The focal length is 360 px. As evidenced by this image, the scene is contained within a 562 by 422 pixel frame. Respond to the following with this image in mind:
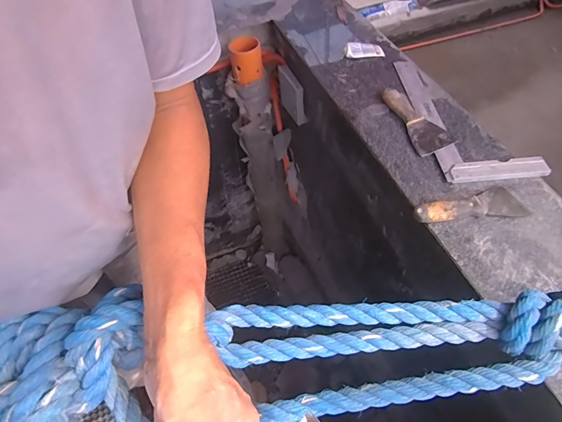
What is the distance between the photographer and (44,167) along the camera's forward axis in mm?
209

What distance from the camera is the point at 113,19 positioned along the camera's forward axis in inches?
7.79

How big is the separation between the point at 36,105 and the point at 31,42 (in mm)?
31

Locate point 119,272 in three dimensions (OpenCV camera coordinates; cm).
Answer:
(-21.5, 8.2, 47.4)

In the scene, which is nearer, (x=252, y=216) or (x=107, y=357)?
(x=107, y=357)

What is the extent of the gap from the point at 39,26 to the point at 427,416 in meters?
1.070

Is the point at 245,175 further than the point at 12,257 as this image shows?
Yes

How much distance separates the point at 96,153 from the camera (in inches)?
9.59

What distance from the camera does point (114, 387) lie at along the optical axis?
0.336 meters

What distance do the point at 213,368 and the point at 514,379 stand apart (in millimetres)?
285

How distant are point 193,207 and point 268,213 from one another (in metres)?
1.332

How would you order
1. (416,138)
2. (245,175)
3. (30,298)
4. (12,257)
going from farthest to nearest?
1. (245,175)
2. (416,138)
3. (30,298)
4. (12,257)

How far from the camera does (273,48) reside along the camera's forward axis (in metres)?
1.085

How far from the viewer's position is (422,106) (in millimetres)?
720

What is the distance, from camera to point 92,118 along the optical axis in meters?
0.224

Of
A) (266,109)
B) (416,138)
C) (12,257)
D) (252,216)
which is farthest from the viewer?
(252,216)

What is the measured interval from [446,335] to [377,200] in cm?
37.0

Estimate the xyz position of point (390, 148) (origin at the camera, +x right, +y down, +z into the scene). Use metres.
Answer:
(0.202, -0.115, 0.659)

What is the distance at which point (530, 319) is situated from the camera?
1.119 ft

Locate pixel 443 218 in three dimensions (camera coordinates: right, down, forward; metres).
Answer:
(0.249, 0.012, 0.548)

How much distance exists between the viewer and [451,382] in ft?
1.116

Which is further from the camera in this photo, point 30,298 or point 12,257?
point 30,298

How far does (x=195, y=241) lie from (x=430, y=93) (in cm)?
63.5
